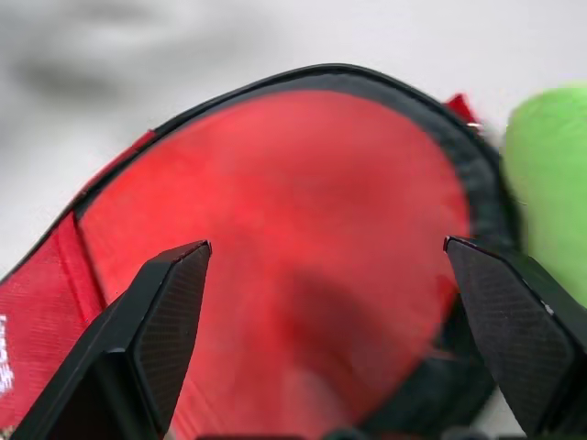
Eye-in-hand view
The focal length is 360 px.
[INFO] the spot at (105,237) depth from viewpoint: 16.8 cm
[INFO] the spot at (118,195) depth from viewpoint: 17.8 cm
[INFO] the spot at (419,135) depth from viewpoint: 14.6 cm
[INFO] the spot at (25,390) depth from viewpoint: 14.0 cm
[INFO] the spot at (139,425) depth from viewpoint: 6.4 cm
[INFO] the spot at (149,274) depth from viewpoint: 7.5 cm
